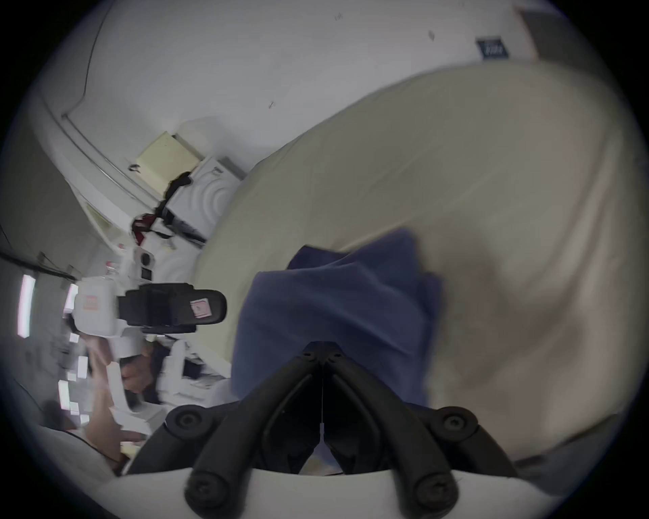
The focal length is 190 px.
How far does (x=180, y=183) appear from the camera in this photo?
3.126 ft

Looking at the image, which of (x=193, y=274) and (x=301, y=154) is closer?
(x=301, y=154)

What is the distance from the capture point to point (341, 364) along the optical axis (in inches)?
3.12

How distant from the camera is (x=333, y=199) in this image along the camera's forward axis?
31.8 centimetres

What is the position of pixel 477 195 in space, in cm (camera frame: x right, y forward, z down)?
(16.5, 15.7, -6.9)

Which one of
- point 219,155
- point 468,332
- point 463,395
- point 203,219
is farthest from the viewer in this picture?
point 219,155

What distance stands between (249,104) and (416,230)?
130.1cm

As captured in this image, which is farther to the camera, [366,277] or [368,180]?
[368,180]

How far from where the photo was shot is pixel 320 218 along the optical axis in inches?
12.36

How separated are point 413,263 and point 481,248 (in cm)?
6.7

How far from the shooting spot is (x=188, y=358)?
0.884m

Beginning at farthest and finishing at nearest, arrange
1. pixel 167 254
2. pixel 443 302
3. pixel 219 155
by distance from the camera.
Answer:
pixel 219 155 → pixel 167 254 → pixel 443 302

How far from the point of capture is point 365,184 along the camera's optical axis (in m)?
0.285

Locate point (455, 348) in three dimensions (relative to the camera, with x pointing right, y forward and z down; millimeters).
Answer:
(98, 113, 67)

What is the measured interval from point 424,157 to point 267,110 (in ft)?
3.755

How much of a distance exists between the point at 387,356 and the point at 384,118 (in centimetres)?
51.9

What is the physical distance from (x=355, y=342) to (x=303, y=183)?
15.43 inches

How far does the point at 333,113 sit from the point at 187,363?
1706 millimetres

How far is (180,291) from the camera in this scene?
0.488 ft

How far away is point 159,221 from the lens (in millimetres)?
833

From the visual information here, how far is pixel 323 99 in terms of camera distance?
820mm

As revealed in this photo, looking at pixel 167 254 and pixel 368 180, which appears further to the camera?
pixel 167 254

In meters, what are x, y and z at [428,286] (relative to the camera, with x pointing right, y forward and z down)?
(0.088, 0.147, 0.023)
